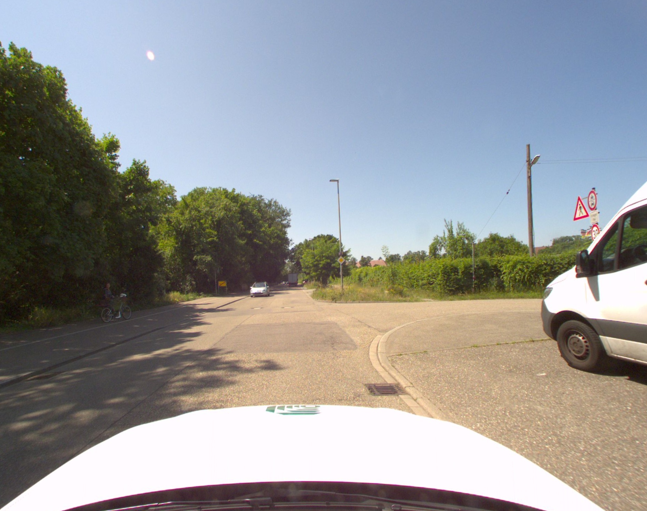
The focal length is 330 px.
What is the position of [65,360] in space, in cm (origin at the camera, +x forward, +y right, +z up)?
(692, -592, -236)

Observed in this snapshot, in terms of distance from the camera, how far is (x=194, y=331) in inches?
417

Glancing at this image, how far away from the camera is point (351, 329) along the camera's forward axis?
943 centimetres

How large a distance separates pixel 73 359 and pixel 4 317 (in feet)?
28.7

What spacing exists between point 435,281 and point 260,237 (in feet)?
138

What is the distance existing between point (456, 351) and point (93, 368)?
720cm

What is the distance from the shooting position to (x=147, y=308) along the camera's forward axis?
20123 mm

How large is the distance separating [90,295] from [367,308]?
46.1ft

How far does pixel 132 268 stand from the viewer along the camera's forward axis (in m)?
20.5

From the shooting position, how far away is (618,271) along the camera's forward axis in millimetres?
4361

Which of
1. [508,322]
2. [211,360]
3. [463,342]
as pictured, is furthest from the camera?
[508,322]

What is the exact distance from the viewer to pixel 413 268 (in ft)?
79.9

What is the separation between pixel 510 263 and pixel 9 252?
21.7m

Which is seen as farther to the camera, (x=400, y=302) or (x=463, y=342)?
(x=400, y=302)

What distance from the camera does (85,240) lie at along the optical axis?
13.5 metres

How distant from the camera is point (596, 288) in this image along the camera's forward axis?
4647 mm

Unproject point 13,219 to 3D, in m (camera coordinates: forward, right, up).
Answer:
(10.30, -10.47, 1.22)

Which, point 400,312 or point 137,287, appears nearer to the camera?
point 400,312

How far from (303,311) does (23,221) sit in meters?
11.4

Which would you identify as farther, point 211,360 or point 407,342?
point 407,342

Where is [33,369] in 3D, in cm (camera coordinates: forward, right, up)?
(609, -594, -229)

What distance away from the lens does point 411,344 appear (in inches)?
283

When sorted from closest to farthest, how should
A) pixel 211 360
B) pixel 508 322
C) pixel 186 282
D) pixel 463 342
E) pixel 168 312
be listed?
pixel 211 360, pixel 463 342, pixel 508 322, pixel 168 312, pixel 186 282
